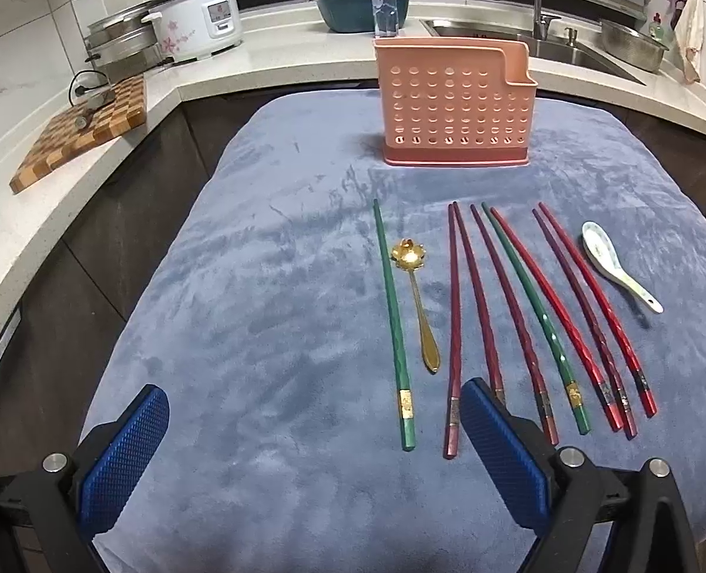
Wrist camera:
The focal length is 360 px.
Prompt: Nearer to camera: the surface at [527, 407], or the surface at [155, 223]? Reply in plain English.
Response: Of the surface at [527, 407] and the surface at [155, 223], the lower depth value goes to the surface at [527, 407].

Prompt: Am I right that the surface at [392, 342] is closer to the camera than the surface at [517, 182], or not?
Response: yes

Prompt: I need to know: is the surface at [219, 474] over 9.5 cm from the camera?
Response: yes

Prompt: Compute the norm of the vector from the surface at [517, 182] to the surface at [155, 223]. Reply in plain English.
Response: The estimated distance from the surface at [155, 223] to the surface at [517, 182] is 62 cm.

